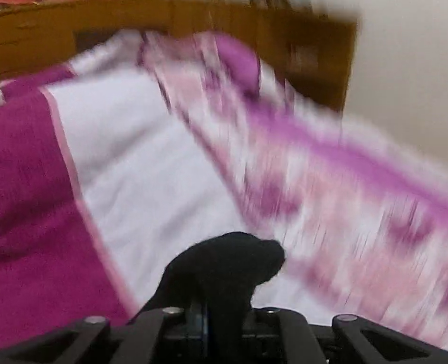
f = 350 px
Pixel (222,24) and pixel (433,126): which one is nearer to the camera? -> Pixel (433,126).
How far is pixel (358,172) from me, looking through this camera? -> 0.67 m.
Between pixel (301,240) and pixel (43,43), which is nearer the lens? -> Pixel (301,240).
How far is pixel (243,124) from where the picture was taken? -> 0.67 m.
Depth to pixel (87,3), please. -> 1.82 m.
